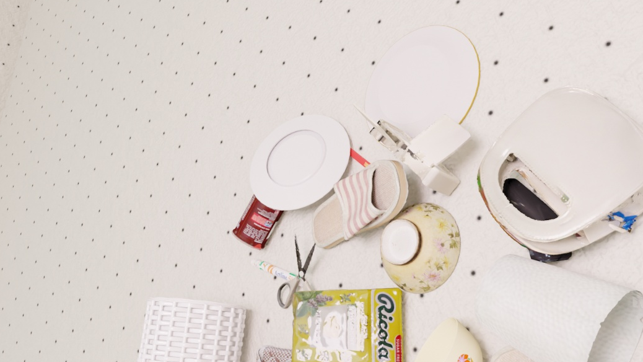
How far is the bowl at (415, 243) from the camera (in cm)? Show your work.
Edge pixels: (421, 203), (421, 294)
Real size ≈ 14.2 cm
Apparent size = 294 - 203 = 91 px
Focal length ≈ 570 px
Depth = focal length × real size / apparent size = 570 × 14.2 / 91 = 88.9 cm
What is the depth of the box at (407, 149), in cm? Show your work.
Edge pixels: (356, 109), (470, 135)
Real size ≈ 17.5 cm
Apparent size = √((470 - 356)² + (135 - 109)²) = 117 px
Depth = focal length × real size / apparent size = 570 × 17.5 / 117 = 85.3 cm
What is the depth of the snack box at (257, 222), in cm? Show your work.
Edge pixels: (266, 206), (245, 243)
Real size ≈ 8.3 cm
Apparent size = √((266 - 245)² + (243 - 206)²) = 43 px
Depth = focal length × real size / apparent size = 570 × 8.3 / 43 = 110.0 cm
